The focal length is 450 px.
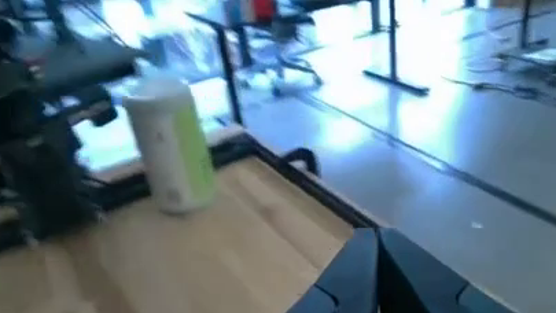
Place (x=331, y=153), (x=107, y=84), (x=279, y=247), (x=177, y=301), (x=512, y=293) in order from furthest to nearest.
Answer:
(x=331, y=153) → (x=512, y=293) → (x=107, y=84) → (x=279, y=247) → (x=177, y=301)

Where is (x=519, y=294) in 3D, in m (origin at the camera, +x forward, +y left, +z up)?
(1.545, -0.908, -0.521)

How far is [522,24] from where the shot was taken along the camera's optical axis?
3508 millimetres

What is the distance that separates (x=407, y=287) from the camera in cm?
7.2

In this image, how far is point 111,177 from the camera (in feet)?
2.920

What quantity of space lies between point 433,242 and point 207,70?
270.2 centimetres

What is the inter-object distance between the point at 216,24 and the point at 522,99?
7.115 ft

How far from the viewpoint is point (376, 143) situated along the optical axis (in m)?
2.742

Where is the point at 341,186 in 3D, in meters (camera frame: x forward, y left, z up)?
(2.381, -0.348, -0.160)

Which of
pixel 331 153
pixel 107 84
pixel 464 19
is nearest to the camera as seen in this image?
pixel 107 84

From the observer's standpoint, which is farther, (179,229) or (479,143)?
(479,143)

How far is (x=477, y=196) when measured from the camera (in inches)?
82.90

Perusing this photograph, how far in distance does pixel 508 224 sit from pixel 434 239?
0.362 m

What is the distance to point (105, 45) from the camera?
1339 mm

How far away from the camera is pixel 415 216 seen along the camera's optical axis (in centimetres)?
205.6

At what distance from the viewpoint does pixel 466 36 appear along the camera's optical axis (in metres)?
4.370

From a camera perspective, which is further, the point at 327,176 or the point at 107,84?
the point at 327,176

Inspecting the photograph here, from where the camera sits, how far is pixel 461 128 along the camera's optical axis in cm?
273.9

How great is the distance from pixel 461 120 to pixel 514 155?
1.777ft

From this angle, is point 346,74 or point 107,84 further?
point 346,74

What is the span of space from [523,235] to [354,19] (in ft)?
10.496

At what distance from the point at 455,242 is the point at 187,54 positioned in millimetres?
2787

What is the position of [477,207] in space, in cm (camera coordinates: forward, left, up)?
(203.1, -96.3, -24.9)
